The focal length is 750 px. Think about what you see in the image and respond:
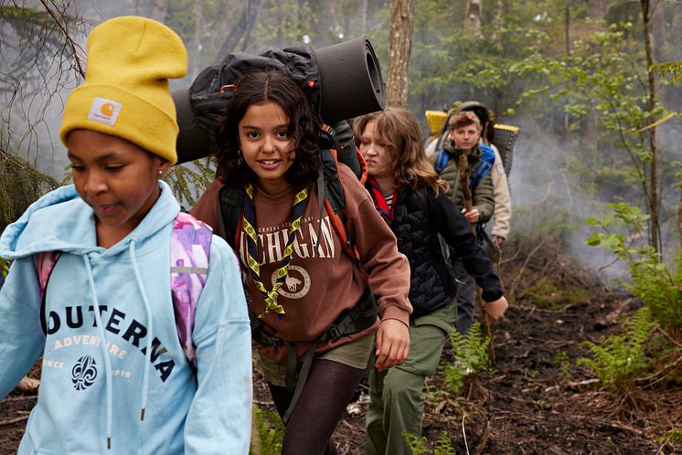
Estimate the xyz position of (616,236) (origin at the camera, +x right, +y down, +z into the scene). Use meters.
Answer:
(2.24, 0.07, 6.10)

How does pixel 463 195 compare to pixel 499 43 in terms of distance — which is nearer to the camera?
pixel 463 195

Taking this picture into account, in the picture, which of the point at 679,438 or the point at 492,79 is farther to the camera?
the point at 492,79

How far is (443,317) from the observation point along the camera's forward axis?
454cm

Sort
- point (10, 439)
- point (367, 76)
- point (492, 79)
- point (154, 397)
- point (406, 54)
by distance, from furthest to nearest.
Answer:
1. point (492, 79)
2. point (406, 54)
3. point (10, 439)
4. point (367, 76)
5. point (154, 397)

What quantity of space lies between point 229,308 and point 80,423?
0.50 meters

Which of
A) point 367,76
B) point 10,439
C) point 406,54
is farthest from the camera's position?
point 406,54

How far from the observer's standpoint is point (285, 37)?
18.3 meters

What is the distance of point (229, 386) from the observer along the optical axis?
2.12 m

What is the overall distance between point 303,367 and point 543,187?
37.5 ft

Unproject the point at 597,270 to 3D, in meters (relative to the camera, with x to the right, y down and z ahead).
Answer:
(4.27, 0.72, 12.48)

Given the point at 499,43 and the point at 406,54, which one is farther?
the point at 499,43

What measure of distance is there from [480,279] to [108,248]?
2.80 metres

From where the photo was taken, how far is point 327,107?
321cm

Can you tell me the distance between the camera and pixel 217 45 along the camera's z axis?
1692 cm

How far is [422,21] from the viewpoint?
47.3ft

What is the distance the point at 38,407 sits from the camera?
2.09 metres

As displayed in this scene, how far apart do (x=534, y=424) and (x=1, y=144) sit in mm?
4391

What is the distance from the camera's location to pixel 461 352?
632 centimetres

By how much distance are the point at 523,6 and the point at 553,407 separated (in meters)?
11.5

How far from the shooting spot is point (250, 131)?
3139 mm

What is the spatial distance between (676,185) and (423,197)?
3.39 m

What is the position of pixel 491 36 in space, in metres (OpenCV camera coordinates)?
(2.86, -3.64, 14.24)
